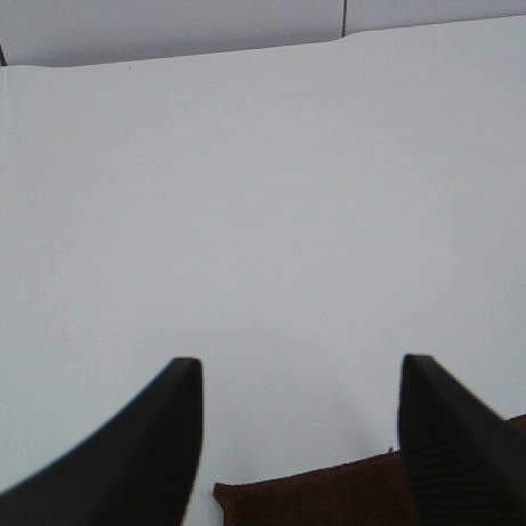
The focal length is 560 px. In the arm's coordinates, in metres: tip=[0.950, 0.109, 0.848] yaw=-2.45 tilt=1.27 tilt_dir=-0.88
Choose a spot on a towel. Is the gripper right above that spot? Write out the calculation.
Towel: at (324, 507)
Where the gripper would land: below the picture
Error right in the picture ≈ 0.015 m
Error up in the picture ≈ 0.041 m
Picture right, in the arm's axes = (cos(yaw), sin(yaw)) = (cos(-2.45), sin(-2.45)) = (-0.770, -0.638)
Picture up, in the arm's axes = (-sin(yaw), cos(yaw)) = (0.638, -0.770)
Move = error right × picture right + error up × picture up = 0.015 × (-0.770, -0.638) + 0.041 × (0.638, -0.770) = (0.015, -0.041) m
Target = tip + move = (0.950, 0.109) + (0.015, -0.041) = (0.965, 0.068) m
Length of the move = √(0.015² + (-0.041)²) = 0.044 m
Lined up (within 0.02 m)? 0.044 ≥ 0.02, so no
